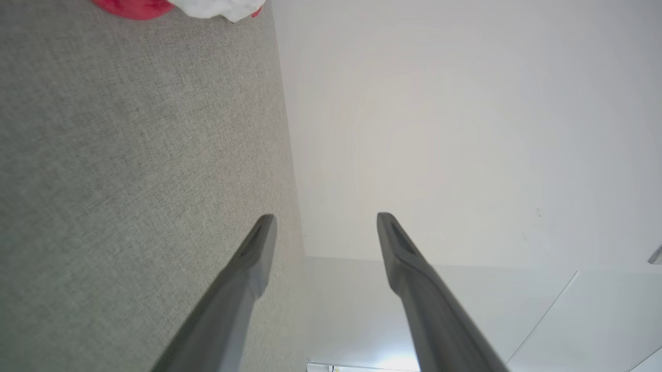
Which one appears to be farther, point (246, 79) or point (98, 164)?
point (246, 79)

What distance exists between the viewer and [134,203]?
0.133m

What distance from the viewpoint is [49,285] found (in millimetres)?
96

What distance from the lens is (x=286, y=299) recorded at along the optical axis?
0.406 m

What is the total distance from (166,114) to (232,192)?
98mm

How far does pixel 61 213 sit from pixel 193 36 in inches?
5.63

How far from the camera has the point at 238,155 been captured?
25.0 centimetres

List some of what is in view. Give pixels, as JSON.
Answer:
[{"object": "jersey", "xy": [207, 8]}]

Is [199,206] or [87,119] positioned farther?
[199,206]

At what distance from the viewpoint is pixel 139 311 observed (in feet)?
0.447

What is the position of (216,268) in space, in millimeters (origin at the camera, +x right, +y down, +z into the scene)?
(-91, 73, 205)

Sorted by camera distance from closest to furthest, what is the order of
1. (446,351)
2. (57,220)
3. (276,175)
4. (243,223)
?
(446,351) → (57,220) → (243,223) → (276,175)

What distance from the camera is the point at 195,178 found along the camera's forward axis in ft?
0.592

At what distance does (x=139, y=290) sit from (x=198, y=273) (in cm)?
4.7

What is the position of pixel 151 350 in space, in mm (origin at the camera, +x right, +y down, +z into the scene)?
(-105, 101, 144)

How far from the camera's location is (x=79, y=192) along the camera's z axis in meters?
0.108

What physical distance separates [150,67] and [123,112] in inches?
1.30

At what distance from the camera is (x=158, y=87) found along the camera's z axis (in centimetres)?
14.8
